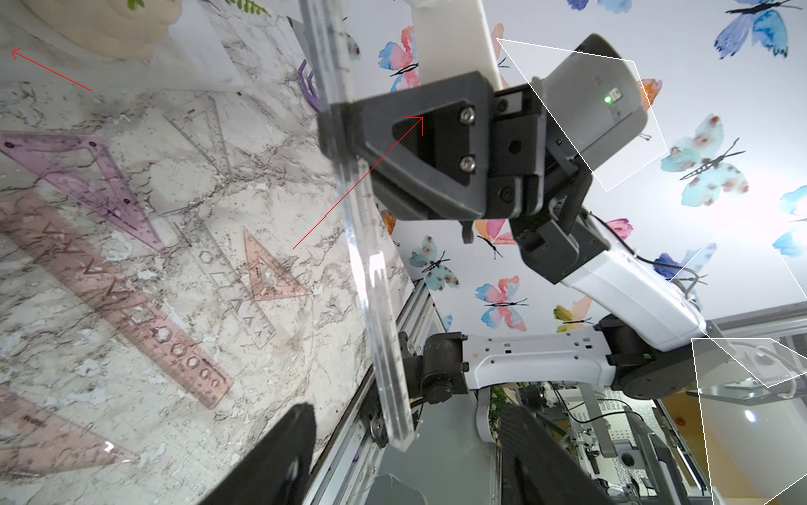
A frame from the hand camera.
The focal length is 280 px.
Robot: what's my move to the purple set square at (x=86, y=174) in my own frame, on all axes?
left by 26.7 cm, then up by 4.0 cm, then forward by 17.8 cm

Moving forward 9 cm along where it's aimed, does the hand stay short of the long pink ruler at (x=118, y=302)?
yep

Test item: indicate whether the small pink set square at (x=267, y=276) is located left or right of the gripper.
left

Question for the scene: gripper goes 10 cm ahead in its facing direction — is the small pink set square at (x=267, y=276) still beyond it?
yep

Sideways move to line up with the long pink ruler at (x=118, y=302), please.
left by 23.4 cm

